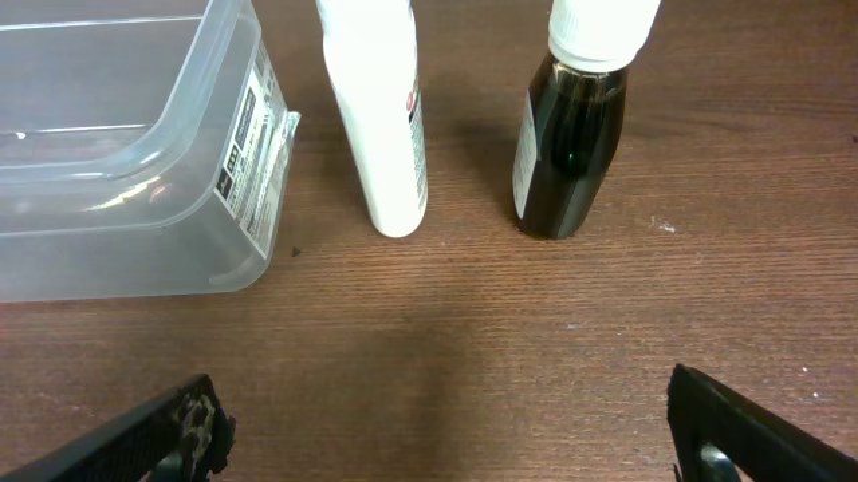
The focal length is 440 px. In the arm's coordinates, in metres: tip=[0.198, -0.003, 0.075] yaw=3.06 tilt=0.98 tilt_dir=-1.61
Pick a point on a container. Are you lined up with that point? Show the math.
Container: at (121, 173)
Where the gripper would land if lowered straight down: (437, 444)
Gap right in the picture ≈ -0.084 m
Gap up in the picture ≈ 0.056 m
Picture right, in the arm's axes = (cos(yaw), sin(yaw)) = (cos(3.06), sin(3.06)) = (-0.997, 0.082)
Picture up, in the arm's axes = (-sin(yaw), cos(yaw)) = (-0.082, -0.997)
Move = gap right × picture right + gap up × picture up = -0.084 × (-0.997, 0.082) + 0.056 × (-0.082, -0.997) = (0.079, -0.063) m
New position = tip + move = (0.198, -0.003) + (0.079, -0.063) = (0.277, -0.066) m
Length of the move = √(0.079² + (-0.063)²) = 0.101 m
Lined up (within 0.02 m)? 0.101 ≥ 0.02, so no
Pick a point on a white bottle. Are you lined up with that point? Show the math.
White bottle: at (370, 34)
Where the gripper would land if lowered straight down: (437, 444)
Gap right in the picture ≈ -0.016 m
Gap up in the picture ≈ 0.099 m
Picture right, in the arm's axes = (cos(yaw), sin(yaw)) = (cos(3.06), sin(3.06)) = (-0.997, 0.082)
Picture up, in the arm's axes = (-sin(yaw), cos(yaw)) = (-0.082, -0.997)
Move = gap right × picture right + gap up × picture up = -0.016 × (-0.997, 0.082) + 0.099 × (-0.082, -0.997) = (0.008, -0.100) m
New position = tip + move = (0.198, -0.003) + (0.008, -0.100) = (0.206, -0.103) m
Length of the move = √(0.008² + (-0.100)²) = 0.100 m
Lined up (within 0.02 m)? 0.100 ≥ 0.02, so no
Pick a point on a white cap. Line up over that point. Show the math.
White cap: at (599, 27)
Where the gripper would land if lowered straight down: (437, 444)
Gap right in the picture ≈ 0.051 m
Gap up in the picture ≈ 0.099 m
Picture right, in the arm's axes = (cos(yaw), sin(yaw)) = (cos(3.06), sin(3.06)) = (-0.997, 0.082)
Picture up, in the arm's axes = (-sin(yaw), cos(yaw)) = (-0.082, -0.997)
Move = gap right × picture right + gap up × picture up = 0.051 × (-0.997, 0.082) + 0.099 × (-0.082, -0.997) = (-0.059, -0.095) m
New position = tip + move = (0.198, -0.003) + (-0.059, -0.095) = (0.139, -0.098) m
Length of the move = √((-0.059)² + (-0.095)²) = 0.112 m
Lined up before moving (within 0.02 m)? 0.112 ≥ 0.02, so no
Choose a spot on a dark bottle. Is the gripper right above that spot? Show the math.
Dark bottle: at (577, 93)
Where the gripper would land if lowered straight down: (437, 444)
Gap right in the picture ≈ 0.050 m
Gap up in the picture ≈ 0.098 m
Picture right, in the arm's axes = (cos(yaw), sin(yaw)) = (cos(3.06), sin(3.06)) = (-0.997, 0.082)
Picture up, in the arm's axes = (-sin(yaw), cos(yaw)) = (-0.082, -0.997)
Move = gap right × picture right + gap up × picture up = 0.050 × (-0.997, 0.082) + 0.098 × (-0.082, -0.997) = (-0.058, -0.094) m
New position = tip + move = (0.198, -0.003) + (-0.058, -0.094) = (0.140, -0.097) m
Length of the move = √((-0.058)² + (-0.094)²) = 0.110 m
Lined up (within 0.02 m)? 0.110 ≥ 0.02, so no
